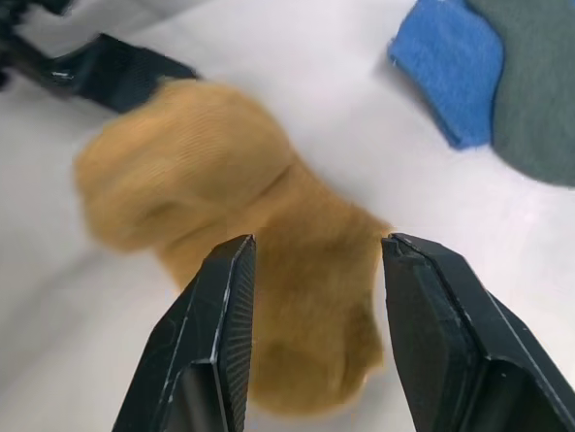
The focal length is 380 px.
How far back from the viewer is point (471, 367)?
59 mm

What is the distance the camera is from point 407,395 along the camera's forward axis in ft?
0.260

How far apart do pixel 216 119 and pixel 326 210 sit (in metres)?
0.049

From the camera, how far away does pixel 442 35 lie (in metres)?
0.215

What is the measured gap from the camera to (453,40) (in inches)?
8.61

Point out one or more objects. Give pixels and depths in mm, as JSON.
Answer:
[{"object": "sock", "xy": [240, 201], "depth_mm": 126}]

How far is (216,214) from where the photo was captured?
0.403 feet

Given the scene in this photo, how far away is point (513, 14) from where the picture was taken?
9.76 inches

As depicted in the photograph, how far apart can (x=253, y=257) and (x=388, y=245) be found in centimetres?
3.4

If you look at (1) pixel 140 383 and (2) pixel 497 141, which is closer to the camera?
(1) pixel 140 383

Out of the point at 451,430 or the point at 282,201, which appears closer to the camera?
the point at 451,430

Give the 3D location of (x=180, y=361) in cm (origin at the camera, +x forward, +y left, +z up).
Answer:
(5.9, 1.6, -2.3)

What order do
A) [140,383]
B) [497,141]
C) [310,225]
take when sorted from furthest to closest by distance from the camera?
[497,141], [310,225], [140,383]

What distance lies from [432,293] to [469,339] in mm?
10

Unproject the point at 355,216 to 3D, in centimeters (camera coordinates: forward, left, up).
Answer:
(13.4, -2.4, 0.0)

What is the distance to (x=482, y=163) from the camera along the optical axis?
0.233 metres

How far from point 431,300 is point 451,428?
0.069ft

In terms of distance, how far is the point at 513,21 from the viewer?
245 mm
